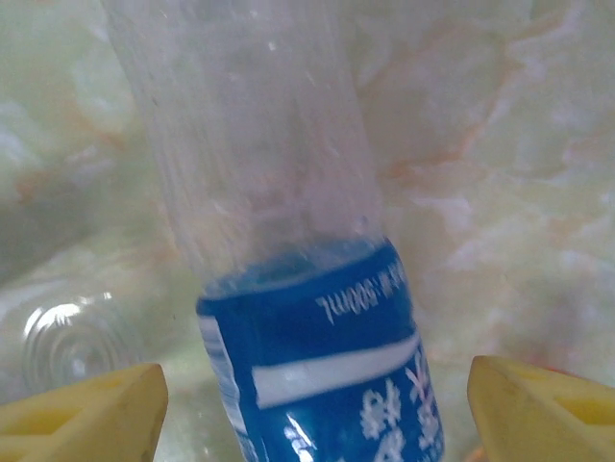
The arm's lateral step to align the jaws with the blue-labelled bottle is 1.6 centimeters to the left.
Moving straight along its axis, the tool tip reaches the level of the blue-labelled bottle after 7.2 centimeters.
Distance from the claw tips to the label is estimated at 1.3 centimeters.
